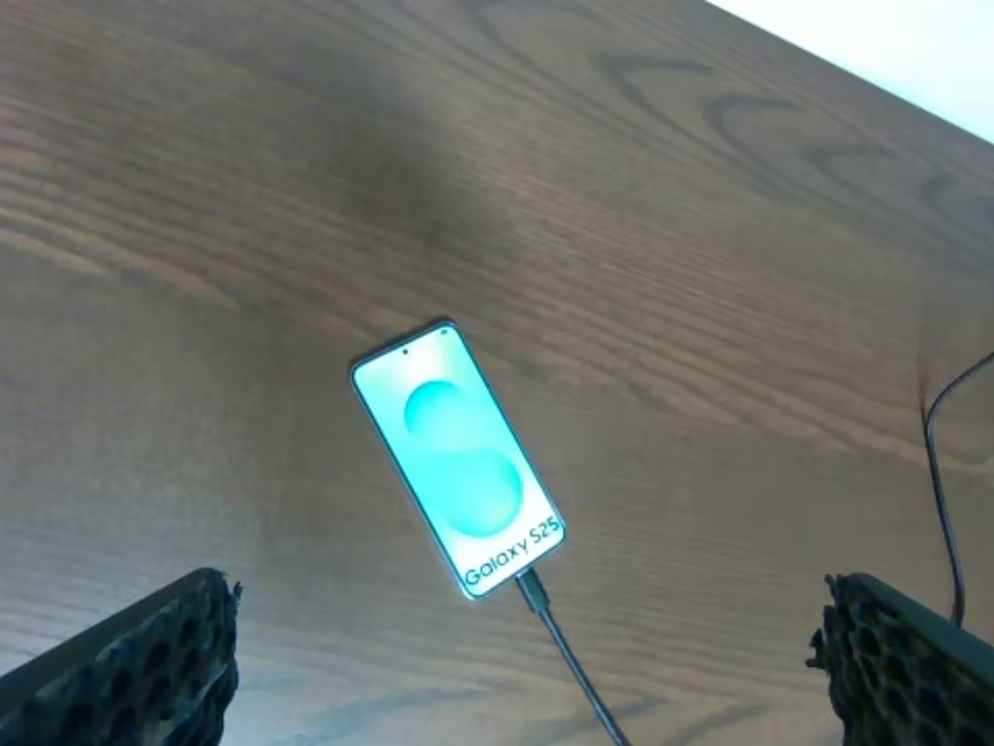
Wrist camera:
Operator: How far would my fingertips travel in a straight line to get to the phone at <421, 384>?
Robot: About 29.5 cm.
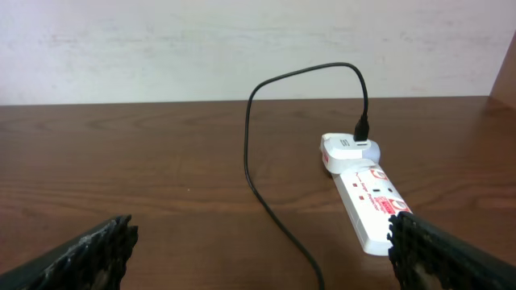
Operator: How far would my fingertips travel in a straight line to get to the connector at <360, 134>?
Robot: About 29.0 cm.
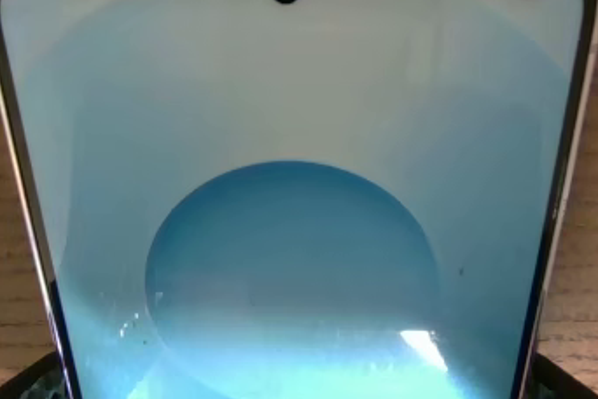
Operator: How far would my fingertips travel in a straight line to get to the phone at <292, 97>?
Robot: About 5.2 cm.
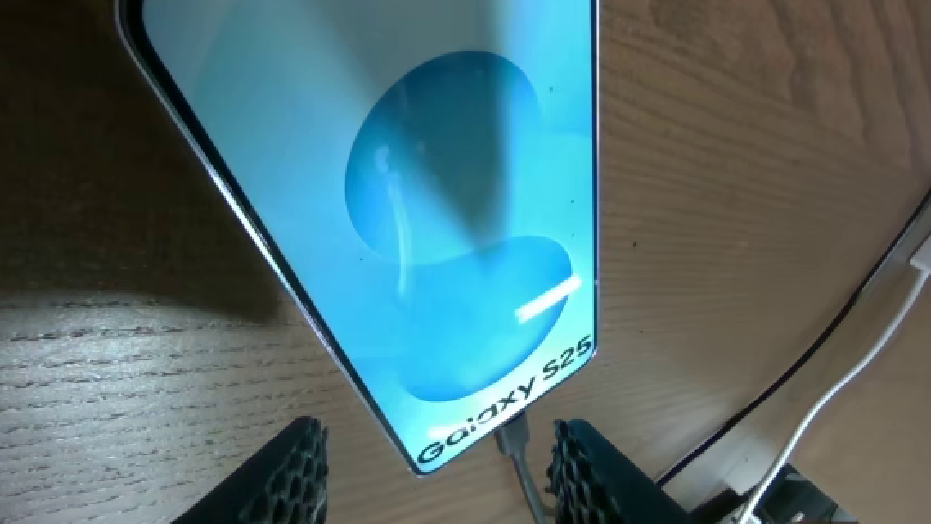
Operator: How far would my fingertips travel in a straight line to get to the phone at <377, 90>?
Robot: About 6.2 cm.
